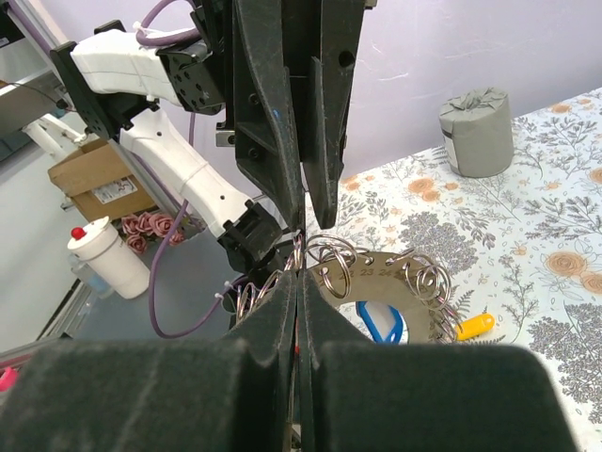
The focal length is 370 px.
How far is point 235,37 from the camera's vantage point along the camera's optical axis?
18.2cm

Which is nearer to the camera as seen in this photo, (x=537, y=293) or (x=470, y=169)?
(x=537, y=293)

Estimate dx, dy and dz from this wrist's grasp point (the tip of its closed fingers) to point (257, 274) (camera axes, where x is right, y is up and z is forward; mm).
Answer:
(-65, -48, 412)

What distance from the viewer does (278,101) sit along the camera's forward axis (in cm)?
16.5

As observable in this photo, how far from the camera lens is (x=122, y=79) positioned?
0.40 meters

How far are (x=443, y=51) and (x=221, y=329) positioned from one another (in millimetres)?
652

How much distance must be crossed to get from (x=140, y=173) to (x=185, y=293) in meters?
0.29

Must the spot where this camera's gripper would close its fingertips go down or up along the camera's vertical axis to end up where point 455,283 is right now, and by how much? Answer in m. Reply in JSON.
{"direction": "down", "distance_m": 0.051}

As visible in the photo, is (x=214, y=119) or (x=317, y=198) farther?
(x=214, y=119)

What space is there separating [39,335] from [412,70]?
101.01 inches

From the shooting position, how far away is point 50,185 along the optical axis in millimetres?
2630

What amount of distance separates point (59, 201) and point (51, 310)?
2.622 ft

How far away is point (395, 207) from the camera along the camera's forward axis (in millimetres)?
651

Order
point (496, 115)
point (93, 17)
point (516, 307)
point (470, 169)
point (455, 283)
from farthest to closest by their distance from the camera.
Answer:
point (93, 17)
point (470, 169)
point (496, 115)
point (455, 283)
point (516, 307)

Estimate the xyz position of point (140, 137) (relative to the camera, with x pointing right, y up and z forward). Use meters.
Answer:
(-0.212, 0.121, 0.484)

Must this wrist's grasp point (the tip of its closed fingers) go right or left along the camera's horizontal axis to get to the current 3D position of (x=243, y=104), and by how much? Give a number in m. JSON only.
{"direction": "left", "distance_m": 0.030}

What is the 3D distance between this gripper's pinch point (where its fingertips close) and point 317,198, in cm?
4.0

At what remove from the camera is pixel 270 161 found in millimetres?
200

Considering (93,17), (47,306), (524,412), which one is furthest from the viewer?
(47,306)

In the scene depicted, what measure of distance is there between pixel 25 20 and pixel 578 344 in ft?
3.02

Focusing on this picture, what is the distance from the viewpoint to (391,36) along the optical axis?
688 millimetres

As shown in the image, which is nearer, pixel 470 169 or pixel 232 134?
pixel 232 134

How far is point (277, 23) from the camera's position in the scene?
167mm

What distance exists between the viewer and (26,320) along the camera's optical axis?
86.44 inches

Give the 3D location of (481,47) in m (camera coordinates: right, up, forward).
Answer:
(0.343, 0.348, 0.698)

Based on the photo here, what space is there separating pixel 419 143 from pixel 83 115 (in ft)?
2.10

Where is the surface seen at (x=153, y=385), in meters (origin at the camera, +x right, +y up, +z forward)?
(-0.012, -0.013, 0.031)
